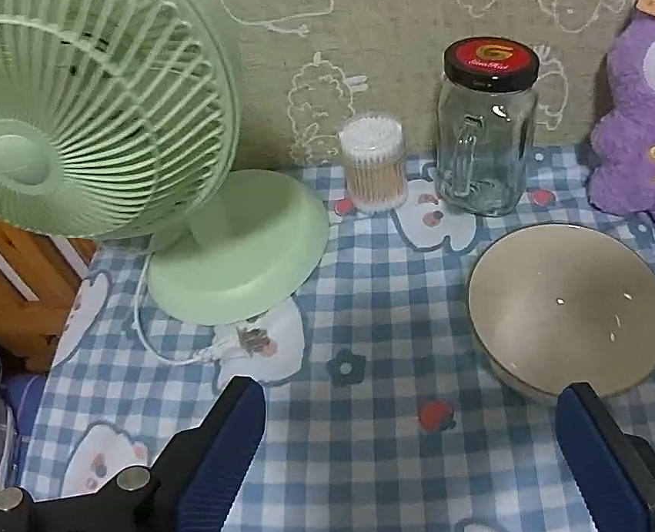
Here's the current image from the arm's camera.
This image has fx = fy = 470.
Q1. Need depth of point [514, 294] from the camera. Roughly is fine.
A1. The camera is 29 centimetres from point [514, 294].

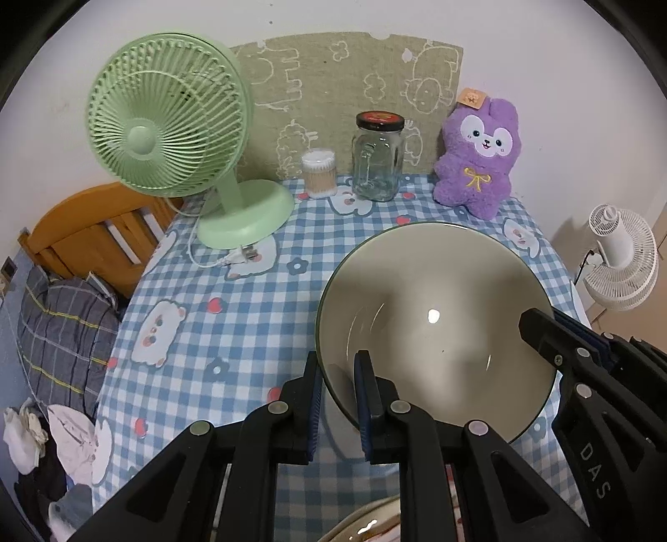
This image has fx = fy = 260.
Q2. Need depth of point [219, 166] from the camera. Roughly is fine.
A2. The camera is 24 centimetres from point [219, 166].

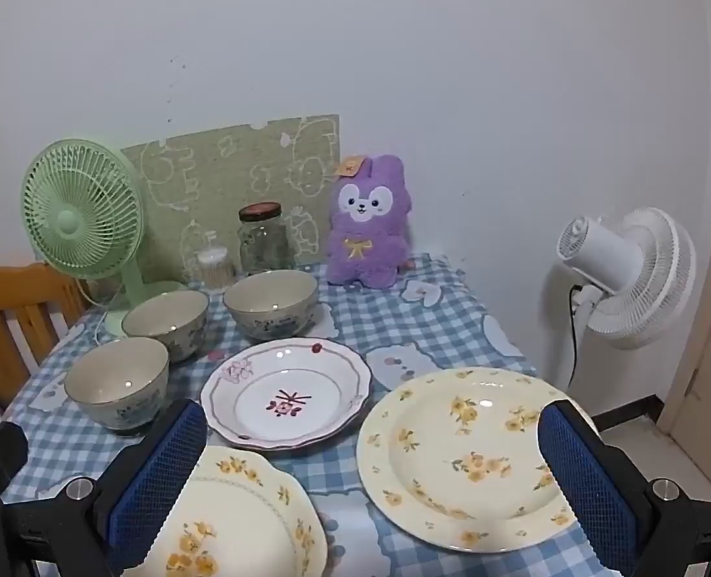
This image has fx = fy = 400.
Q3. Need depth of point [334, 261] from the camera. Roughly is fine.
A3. The camera is 66 centimetres from point [334, 261].

